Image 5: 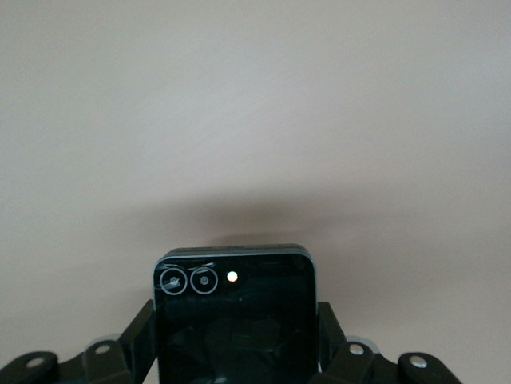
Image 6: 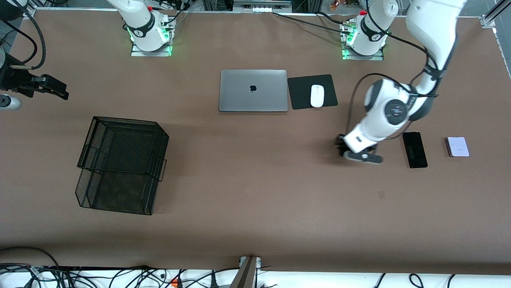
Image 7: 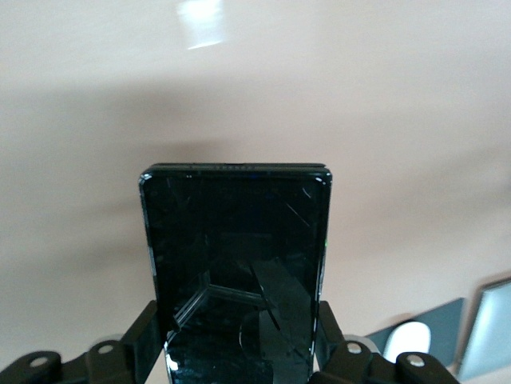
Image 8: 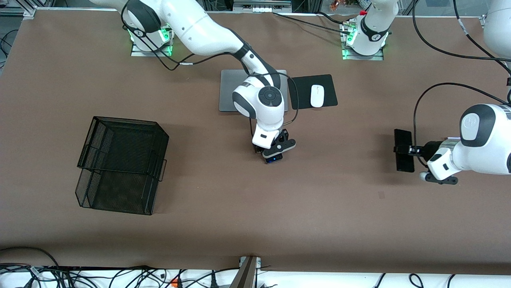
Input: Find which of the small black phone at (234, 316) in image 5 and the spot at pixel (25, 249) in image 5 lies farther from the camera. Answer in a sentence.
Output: The spot at pixel (25, 249) in image 5 is more distant.
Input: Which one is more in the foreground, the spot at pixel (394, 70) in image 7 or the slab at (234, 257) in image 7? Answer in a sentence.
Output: The nearer one is the slab at (234, 257) in image 7.
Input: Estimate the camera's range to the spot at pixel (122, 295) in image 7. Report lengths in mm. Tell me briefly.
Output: Roughly 301 millimeters from the viewpoint.
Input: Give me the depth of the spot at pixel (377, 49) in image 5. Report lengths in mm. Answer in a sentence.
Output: It's about 210 millimeters away.
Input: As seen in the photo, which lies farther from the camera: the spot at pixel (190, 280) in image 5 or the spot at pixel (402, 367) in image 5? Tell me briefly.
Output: The spot at pixel (190, 280) in image 5, by depth.
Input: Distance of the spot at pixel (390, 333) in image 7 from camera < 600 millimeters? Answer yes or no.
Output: yes
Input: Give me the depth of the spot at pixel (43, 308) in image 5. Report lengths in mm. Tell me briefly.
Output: Estimated at 218 millimeters.
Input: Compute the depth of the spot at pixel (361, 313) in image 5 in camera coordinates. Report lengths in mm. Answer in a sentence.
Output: It's 234 millimeters away.
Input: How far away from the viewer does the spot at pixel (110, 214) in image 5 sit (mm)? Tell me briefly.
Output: 213 millimeters, roughly.
